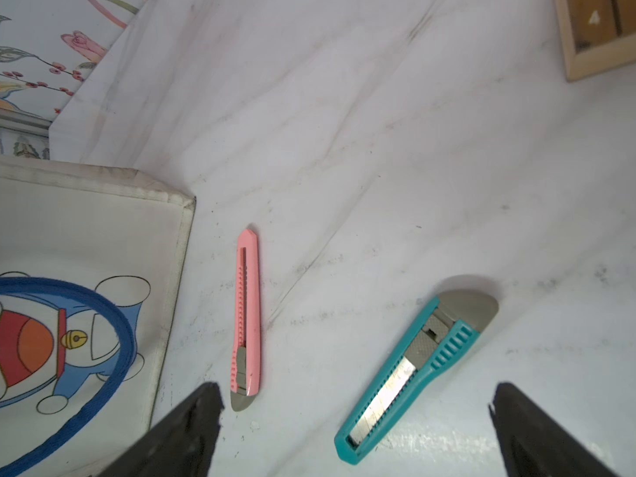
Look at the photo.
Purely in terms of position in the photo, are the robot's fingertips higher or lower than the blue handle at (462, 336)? lower
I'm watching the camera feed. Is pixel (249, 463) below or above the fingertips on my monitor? below
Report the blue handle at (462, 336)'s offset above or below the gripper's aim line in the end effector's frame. down 4.1 centimeters
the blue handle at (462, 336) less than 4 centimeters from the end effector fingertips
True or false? false
